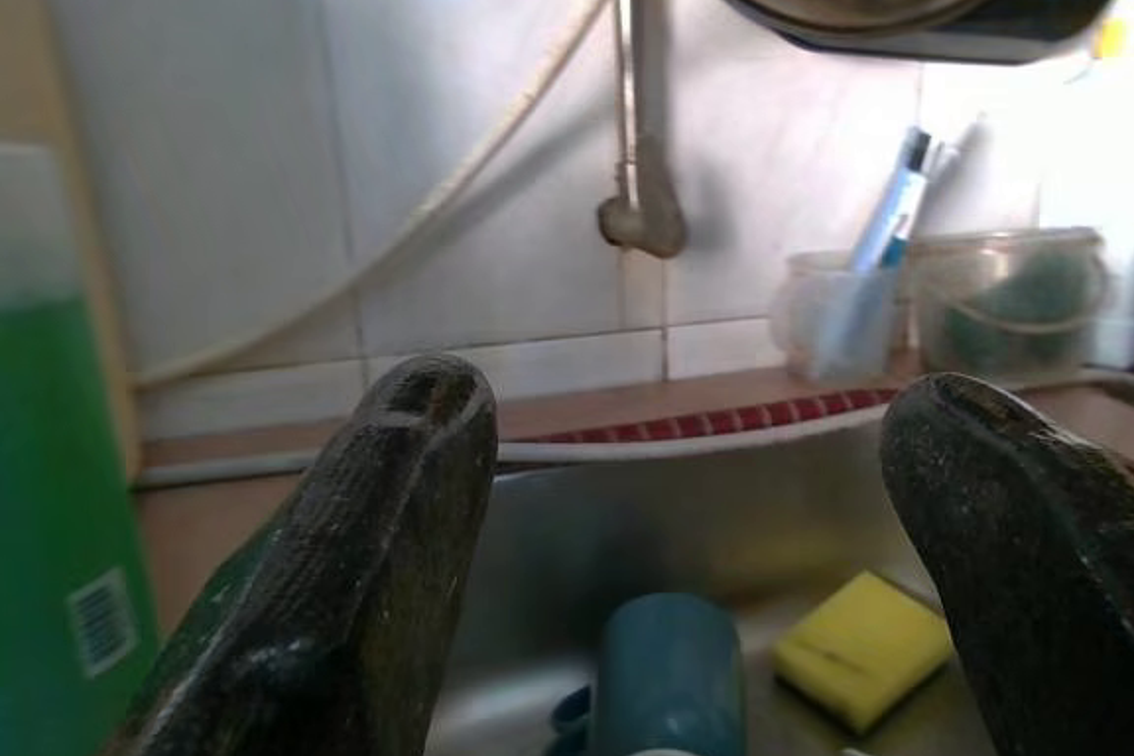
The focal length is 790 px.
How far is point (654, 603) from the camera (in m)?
0.42
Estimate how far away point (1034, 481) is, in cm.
7.2
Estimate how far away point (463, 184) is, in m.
0.42
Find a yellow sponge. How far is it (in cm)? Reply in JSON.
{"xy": [861, 648], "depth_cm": 45.0}
